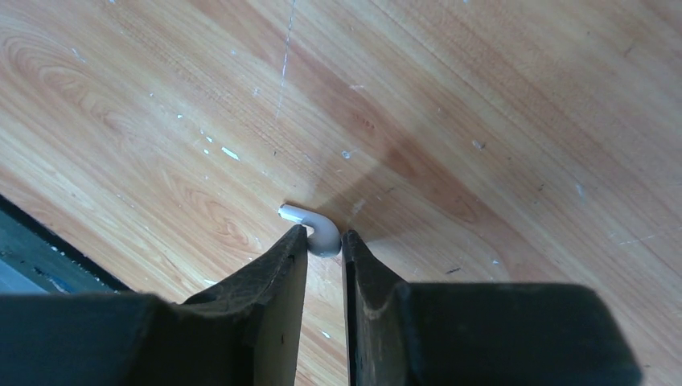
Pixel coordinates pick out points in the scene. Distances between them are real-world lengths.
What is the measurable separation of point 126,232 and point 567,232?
0.25 m

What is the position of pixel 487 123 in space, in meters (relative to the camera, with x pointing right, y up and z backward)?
(0.044, 0.020, -0.101)

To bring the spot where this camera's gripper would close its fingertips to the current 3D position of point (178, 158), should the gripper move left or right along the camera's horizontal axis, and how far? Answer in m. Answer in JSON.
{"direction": "left", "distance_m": 0.070}

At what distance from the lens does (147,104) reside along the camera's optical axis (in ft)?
0.50

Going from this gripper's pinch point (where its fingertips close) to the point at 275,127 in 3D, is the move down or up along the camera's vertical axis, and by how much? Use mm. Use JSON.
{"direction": "up", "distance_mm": 42}

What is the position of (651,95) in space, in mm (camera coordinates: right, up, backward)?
(76, 23, -83)

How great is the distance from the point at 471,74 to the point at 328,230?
0.278ft

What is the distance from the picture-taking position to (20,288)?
0.41 m

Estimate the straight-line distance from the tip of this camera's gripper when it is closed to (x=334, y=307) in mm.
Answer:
61

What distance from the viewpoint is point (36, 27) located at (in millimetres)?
149

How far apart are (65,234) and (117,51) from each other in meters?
0.21

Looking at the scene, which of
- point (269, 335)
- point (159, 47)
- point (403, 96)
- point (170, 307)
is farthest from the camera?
point (159, 47)

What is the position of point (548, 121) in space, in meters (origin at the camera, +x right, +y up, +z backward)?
(0.058, 0.019, -0.094)

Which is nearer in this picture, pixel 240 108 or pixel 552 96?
pixel 552 96

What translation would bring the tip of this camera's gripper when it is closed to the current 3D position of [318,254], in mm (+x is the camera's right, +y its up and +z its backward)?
(-3, -11, -10)

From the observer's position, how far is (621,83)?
83 mm

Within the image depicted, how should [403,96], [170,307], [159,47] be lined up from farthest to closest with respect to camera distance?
1. [159,47]
2. [403,96]
3. [170,307]

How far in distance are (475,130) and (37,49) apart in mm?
193

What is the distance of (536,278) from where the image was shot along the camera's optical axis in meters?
0.13

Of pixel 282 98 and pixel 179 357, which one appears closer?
pixel 179 357

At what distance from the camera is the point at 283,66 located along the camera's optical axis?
0.12 metres

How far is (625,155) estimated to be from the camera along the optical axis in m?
0.09

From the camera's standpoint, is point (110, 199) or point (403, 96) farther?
point (110, 199)

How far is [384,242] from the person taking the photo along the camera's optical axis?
0.14 meters

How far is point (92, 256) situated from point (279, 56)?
0.26m

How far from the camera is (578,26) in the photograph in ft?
0.26

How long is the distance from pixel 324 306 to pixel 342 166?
9.6 centimetres
